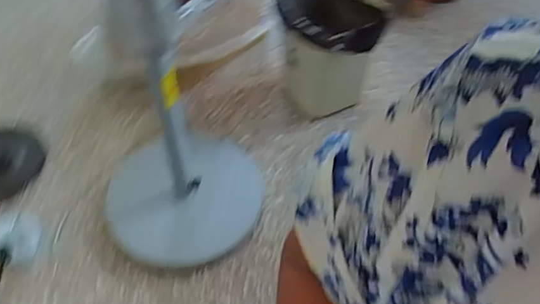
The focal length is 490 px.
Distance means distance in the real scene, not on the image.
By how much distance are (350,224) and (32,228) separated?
87.4 centimetres

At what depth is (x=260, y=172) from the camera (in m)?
1.147

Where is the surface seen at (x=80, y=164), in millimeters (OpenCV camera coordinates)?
(-463, 29, 1177)

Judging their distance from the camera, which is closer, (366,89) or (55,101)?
(55,101)

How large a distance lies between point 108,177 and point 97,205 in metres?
0.071

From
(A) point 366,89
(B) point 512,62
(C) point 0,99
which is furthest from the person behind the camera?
(C) point 0,99

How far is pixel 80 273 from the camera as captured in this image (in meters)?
0.978

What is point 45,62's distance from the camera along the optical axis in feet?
4.982

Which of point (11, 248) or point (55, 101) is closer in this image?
point (11, 248)

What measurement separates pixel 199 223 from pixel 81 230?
245mm

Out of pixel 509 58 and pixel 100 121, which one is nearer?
pixel 509 58

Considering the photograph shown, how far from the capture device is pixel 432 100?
222mm

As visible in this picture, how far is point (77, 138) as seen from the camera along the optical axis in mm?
1190

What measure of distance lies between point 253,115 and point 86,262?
0.543 metres

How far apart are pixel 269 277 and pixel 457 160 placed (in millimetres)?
808

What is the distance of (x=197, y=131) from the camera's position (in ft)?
3.704

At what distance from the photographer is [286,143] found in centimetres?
119.7

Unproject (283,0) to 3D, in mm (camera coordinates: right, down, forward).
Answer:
(31, -348, 1108)

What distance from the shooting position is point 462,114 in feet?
0.700

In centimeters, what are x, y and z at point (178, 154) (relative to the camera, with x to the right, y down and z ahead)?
(-19.1, 0.5, 100.9)

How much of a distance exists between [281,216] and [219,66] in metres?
0.469

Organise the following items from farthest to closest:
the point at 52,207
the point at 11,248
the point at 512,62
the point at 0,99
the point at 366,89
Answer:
1. the point at 0,99
2. the point at 366,89
3. the point at 52,207
4. the point at 11,248
5. the point at 512,62

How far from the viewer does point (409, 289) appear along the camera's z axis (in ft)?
0.879
